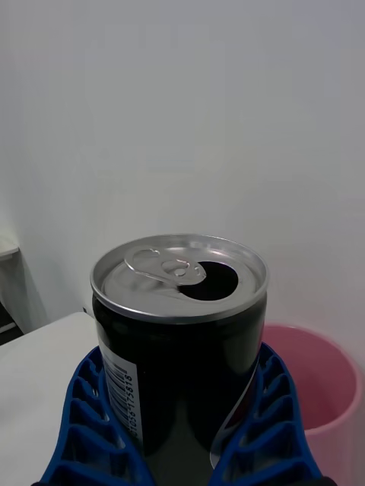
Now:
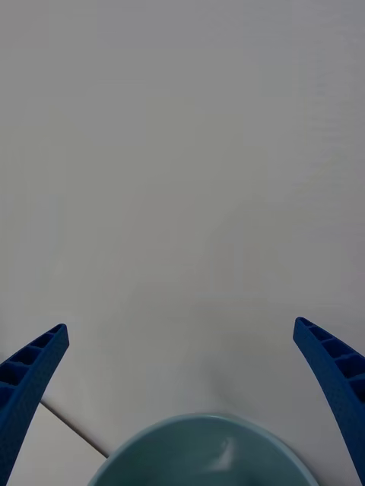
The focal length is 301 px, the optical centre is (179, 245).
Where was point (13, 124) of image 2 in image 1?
[109, 150]
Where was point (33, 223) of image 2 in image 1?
[113, 201]
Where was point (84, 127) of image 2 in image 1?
[143, 154]
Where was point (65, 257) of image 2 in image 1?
[128, 218]
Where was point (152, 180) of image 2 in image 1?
[170, 178]
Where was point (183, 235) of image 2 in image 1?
[181, 202]
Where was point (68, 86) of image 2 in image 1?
[137, 136]
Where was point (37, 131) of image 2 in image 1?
[121, 154]
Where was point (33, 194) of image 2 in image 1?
[115, 185]
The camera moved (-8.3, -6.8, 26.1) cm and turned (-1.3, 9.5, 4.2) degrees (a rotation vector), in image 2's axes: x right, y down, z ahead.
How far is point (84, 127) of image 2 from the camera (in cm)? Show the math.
In image 1: (143, 154)
Lens distortion: small
With the camera's turn undone = (143, 154) rotated by (1.3, -9.5, -4.2) degrees = (83, 148)
Shift in y = 148 - 127 = 21 px
Pixels from centre = 148 - 245 = -97 px
Depth = (focal length * move down - pixels from centre * move ahead) / shift = (301 * (-6.8) - (-97) * 26.1) / 21 = (-2046.8 - (-2531.7)) / 21 = 484.9 / 21 = 23.1 cm
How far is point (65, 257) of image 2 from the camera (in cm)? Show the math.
In image 1: (128, 218)
Lens distortion: small
With the camera's turn undone = (128, 218) rotated by (1.3, -9.5, -4.2) degrees = (72, 216)
Shift in y = 216 - 257 = -41 px
Pixels from centre = 216 - 245 = -29 px
Depth = (focal length * move down - pixels from centre * move ahead) / shift = (301 * (-6.8) - (-29) * 26.1) / (-41) = (-2046.8 - (-756.9)) / (-41) = -1289.9 / (-41) = 31.5 cm
